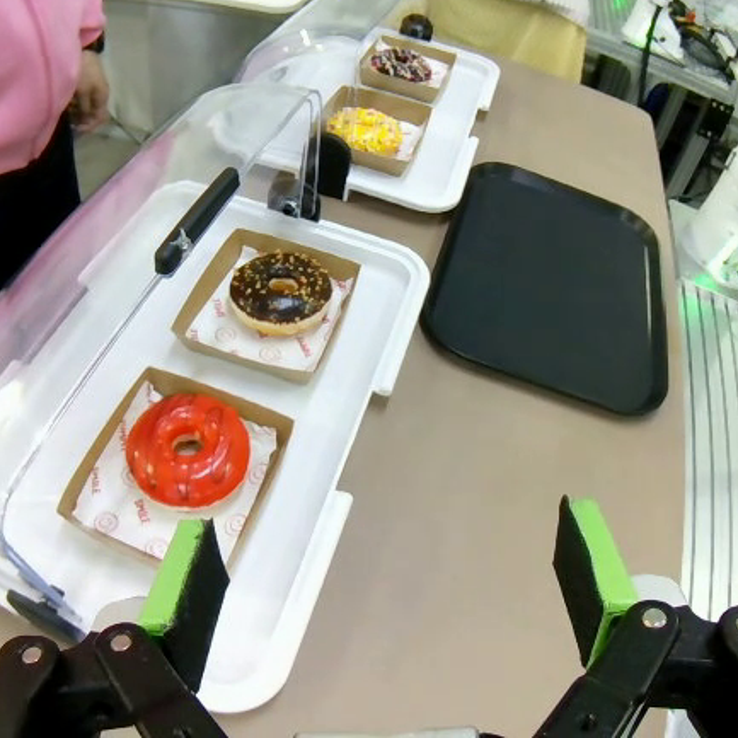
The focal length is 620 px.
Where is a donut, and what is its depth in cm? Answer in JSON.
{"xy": [188, 447], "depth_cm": 44.8}
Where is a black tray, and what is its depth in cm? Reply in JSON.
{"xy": [547, 285], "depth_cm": 65.3}
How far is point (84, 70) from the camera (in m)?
0.76
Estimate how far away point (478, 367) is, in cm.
56.6
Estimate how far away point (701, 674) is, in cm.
8.3
